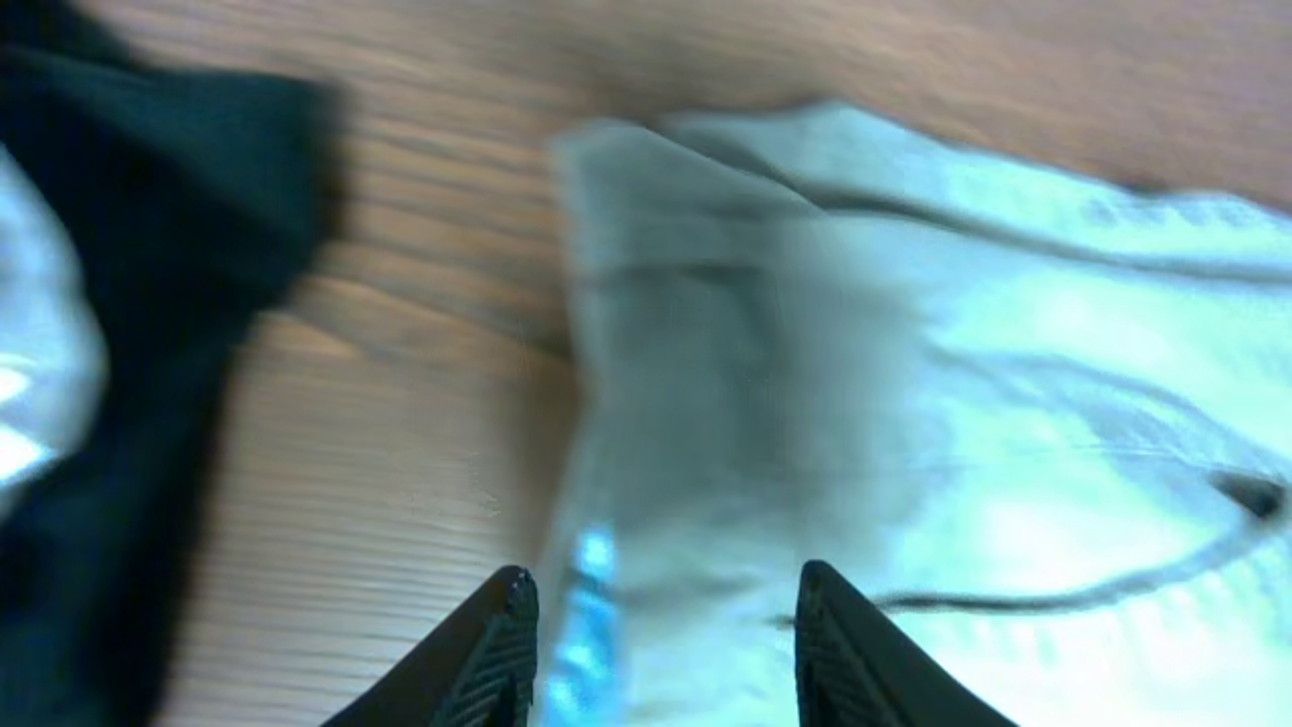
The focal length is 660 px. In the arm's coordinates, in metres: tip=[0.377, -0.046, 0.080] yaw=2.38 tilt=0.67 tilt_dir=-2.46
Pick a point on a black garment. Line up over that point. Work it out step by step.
Black garment: pixel (168, 158)
Where the gripper would land: (615, 551)
Gap right in the image ≈ -0.110 m
Gap up in the image ≈ 0.090 m
Image right, in the arm's axes = (cos(yaw), sin(yaw)) = (cos(2.38), sin(2.38)) = (-0.724, 0.690)
Image up, in the arm's axes = (-sin(yaw), cos(yaw)) = (-0.690, -0.724)
Move = gap right · image right + gap up · image up = -0.110 · (-0.724, 0.690) + 0.090 · (-0.690, -0.724) = (0.018, -0.141) m
Goal = tip + move = (0.377, -0.046) + (0.018, -0.141) = (0.395, -0.187) m
Distance to move = √(0.018² + (-0.141)²) = 0.142 m
Lined up before moving (within 0.02 m)? 0.142 ≥ 0.02, so no
